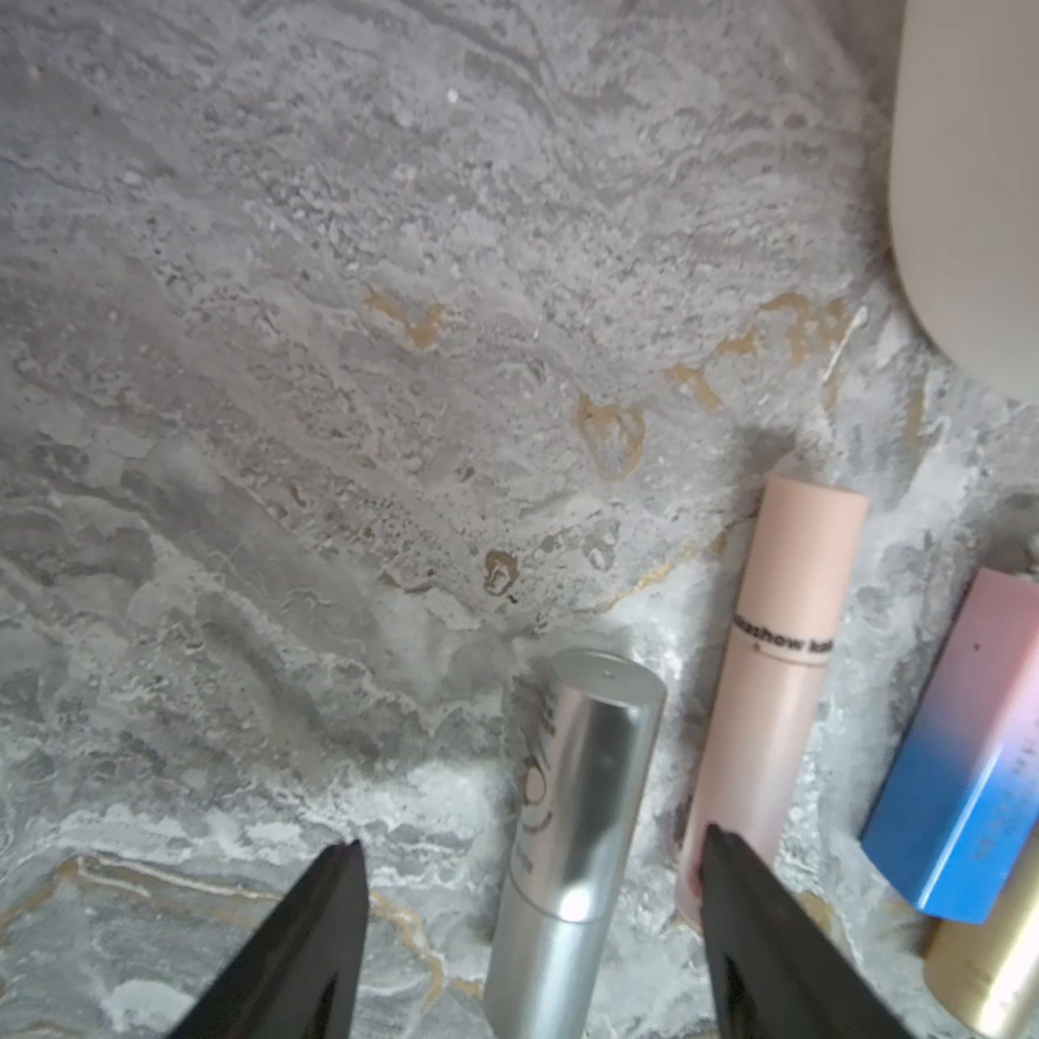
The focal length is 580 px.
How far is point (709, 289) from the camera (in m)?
0.11
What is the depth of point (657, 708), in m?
0.11
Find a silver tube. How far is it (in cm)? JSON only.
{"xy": [590, 745], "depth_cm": 10.3}
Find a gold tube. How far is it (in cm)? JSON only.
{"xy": [989, 964], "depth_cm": 13.5}
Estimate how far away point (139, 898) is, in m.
0.12
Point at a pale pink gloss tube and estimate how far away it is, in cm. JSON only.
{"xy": [798, 571], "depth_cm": 10.6}
